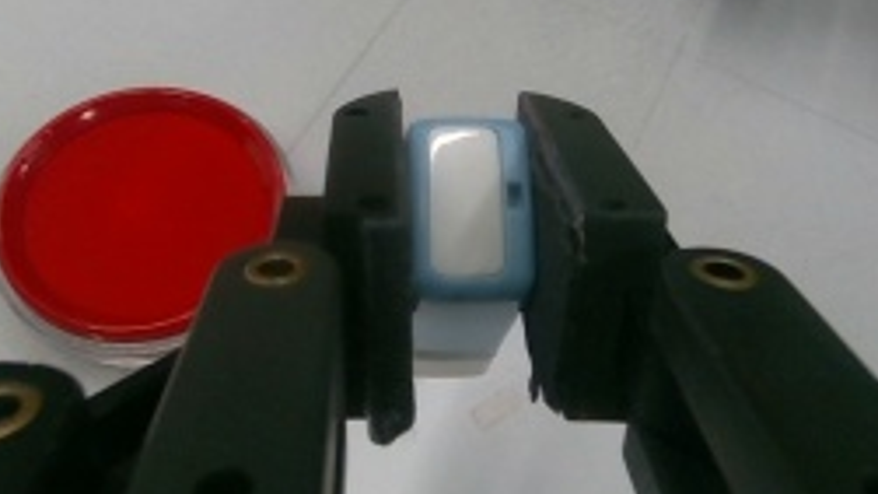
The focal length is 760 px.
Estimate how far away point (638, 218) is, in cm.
8.4
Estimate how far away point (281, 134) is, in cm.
23.0
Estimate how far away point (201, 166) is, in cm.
20.7
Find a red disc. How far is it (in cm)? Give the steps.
Location: (141, 187)
Edge pixels: (37, 314), (222, 104)
Span in the image = sqrt((222 - 37)^2 + (314 - 104)^2) = 280 px
Physical span: about 7.4 cm
Depth = focal length * physical span / span in the image = 760 * 7.4 / 280 = 20.1 cm
